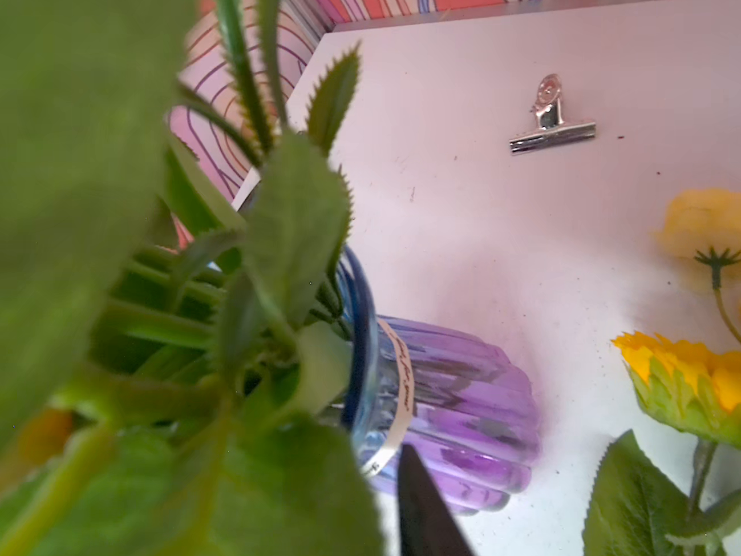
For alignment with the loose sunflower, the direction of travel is right.
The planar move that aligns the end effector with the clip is seventeen centimetres to the right and three centimetres up.
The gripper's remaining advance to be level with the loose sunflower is six centimetres.
